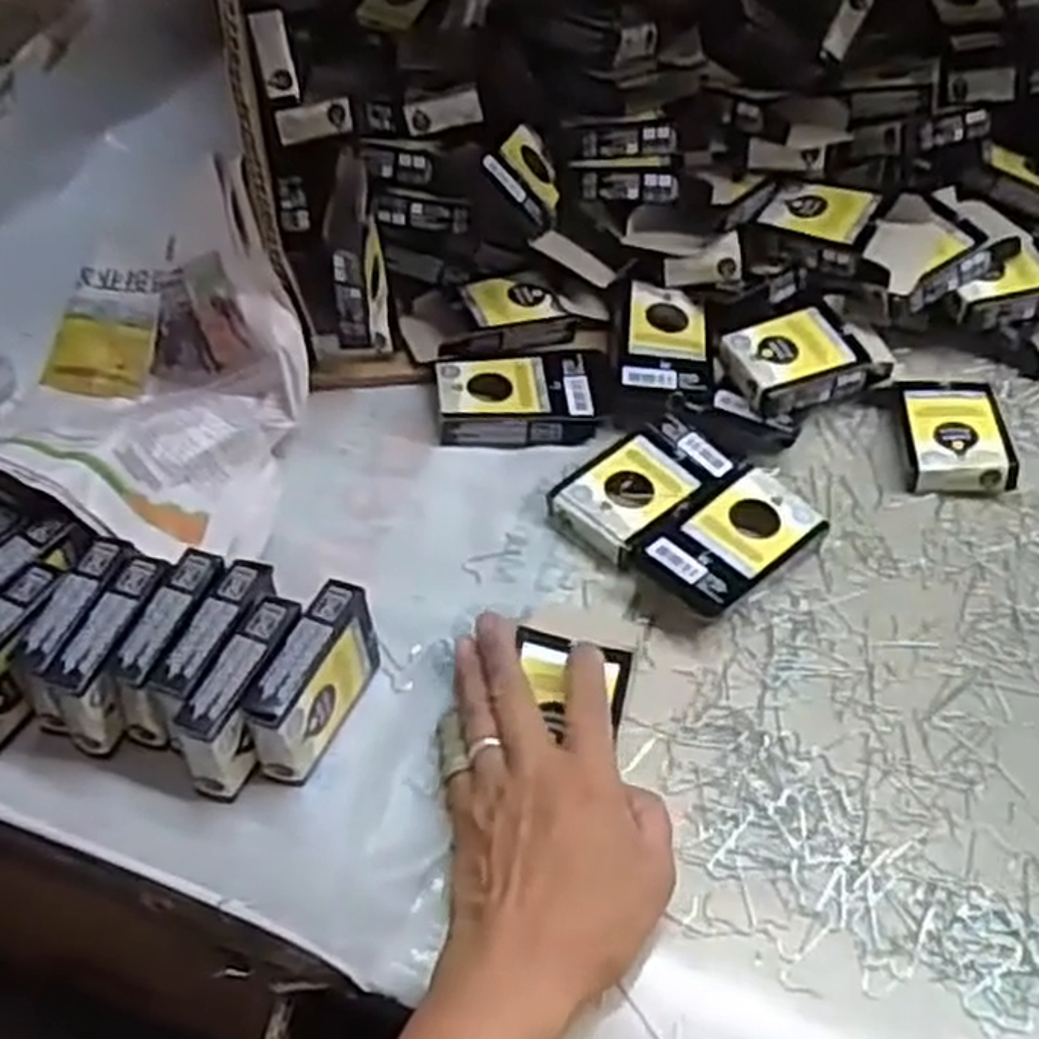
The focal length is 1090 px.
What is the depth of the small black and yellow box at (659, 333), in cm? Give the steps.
Edges: (666, 288), (666, 396)
Real size ≈ 6.3 cm
Size in pixels = 396 - 288 = 108 px
Depth = focal length * real size / size in pixels = 1090 * 6.3 / 108 = 63.6 cm
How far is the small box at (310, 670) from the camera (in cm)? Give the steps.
Edges: (366, 599), (259, 765)
Real size ≈ 8.6 cm
Size in pixels = sqrt((366 - 259)^2 + (765 - 599)^2) = 197 px
Depth = focal length * real size / size in pixels = 1090 * 8.6 / 197 = 47.6 cm
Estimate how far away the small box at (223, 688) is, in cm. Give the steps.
Edges: (270, 596), (213, 798)
Real size ≈ 9.0 cm
Size in pixels = sqrt((270 - 213)^2 + (798 - 596)^2) = 210 px
Depth = focal length * real size / size in pixels = 1090 * 9.0 / 210 = 46.7 cm
